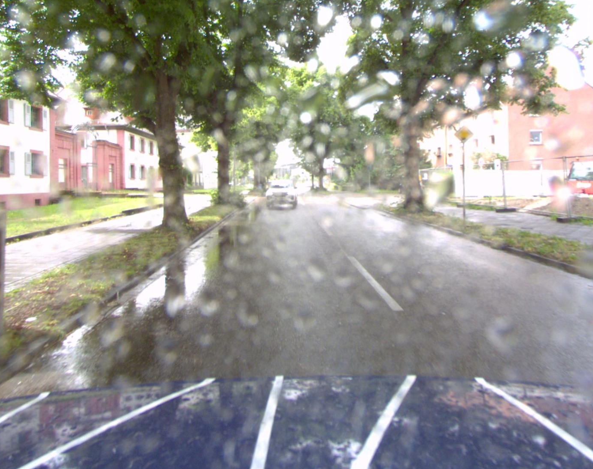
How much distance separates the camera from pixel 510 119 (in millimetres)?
37552

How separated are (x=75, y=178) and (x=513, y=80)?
93.7 feet

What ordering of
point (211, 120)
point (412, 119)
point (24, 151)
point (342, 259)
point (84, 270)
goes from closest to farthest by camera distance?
point (84, 270) < point (342, 259) < point (412, 119) < point (211, 120) < point (24, 151)

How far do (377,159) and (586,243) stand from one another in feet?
120

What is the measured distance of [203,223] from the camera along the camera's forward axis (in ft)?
44.1

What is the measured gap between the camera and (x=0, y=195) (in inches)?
805

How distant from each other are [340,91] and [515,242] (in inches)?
581

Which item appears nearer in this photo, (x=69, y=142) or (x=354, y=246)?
(x=354, y=246)

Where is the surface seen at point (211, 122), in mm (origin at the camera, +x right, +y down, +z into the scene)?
(-4534, -5868, 19689)

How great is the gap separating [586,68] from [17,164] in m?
28.7

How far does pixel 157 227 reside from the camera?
42.8 ft

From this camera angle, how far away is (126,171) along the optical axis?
1463 inches

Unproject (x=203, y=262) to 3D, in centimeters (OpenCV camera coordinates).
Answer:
(-192, 55, 802)

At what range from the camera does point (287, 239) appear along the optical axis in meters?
10.7

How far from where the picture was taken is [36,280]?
6.41m

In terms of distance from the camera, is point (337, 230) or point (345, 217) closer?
point (337, 230)

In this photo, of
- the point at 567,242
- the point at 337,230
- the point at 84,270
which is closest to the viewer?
the point at 84,270

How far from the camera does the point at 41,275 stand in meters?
6.75

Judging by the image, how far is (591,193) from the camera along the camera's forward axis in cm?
2112

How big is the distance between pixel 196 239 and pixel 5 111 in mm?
18230

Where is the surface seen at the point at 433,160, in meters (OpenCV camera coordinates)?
(19.69, -10.78, 56.49)

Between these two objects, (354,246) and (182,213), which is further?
(182,213)

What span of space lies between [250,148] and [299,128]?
9.07 metres
